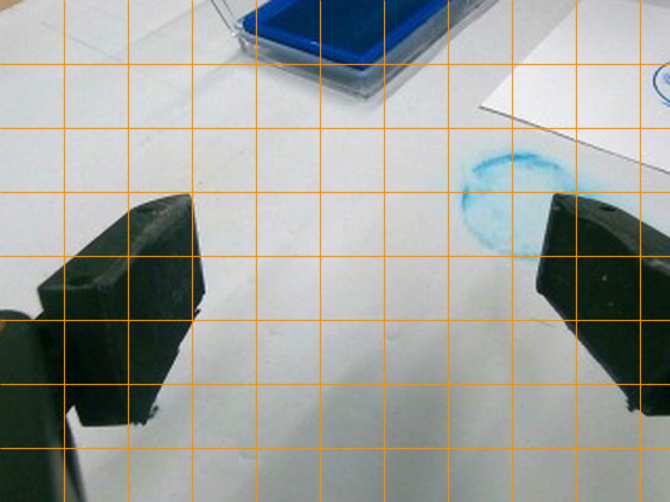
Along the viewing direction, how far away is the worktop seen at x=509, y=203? 0.157 m
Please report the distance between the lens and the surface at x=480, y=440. 0.114 m
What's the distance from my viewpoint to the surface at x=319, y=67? 0.213 m
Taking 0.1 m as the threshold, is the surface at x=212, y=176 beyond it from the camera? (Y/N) Y
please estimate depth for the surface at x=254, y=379 0.134 m
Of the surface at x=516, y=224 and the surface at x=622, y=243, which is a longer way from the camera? The surface at x=516, y=224
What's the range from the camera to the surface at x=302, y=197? 0.175 m
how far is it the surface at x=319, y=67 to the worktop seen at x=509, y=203 0.113 m
